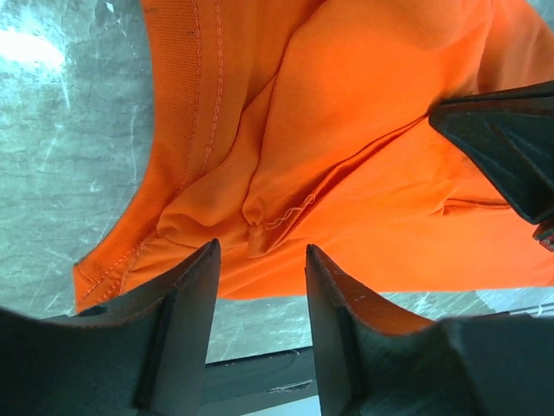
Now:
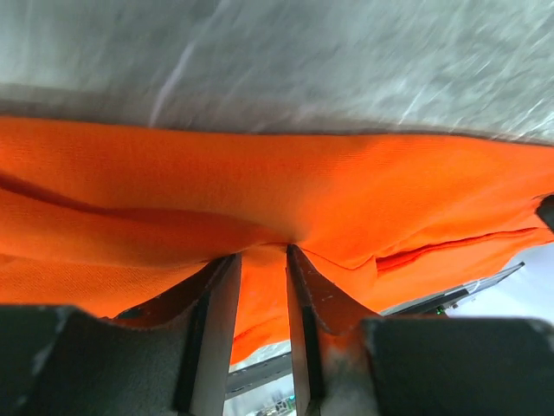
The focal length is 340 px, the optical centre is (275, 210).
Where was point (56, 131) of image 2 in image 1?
out of view
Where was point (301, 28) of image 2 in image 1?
out of view
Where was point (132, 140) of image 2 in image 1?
out of view
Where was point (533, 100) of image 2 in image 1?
out of view
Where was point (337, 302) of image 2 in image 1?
on the gripper
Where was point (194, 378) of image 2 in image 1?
on the gripper
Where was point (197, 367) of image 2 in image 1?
on the gripper
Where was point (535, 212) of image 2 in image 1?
out of view
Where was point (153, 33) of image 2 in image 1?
out of view
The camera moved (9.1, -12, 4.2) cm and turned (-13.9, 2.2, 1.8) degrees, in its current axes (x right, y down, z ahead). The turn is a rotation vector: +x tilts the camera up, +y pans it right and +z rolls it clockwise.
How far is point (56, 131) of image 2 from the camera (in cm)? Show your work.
In image 1: out of view, so can't triangulate
Depth by eye ≈ 7.6 cm
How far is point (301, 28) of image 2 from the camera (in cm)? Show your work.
In image 1: out of view, so can't triangulate
Depth by eye ≈ 8.3 cm
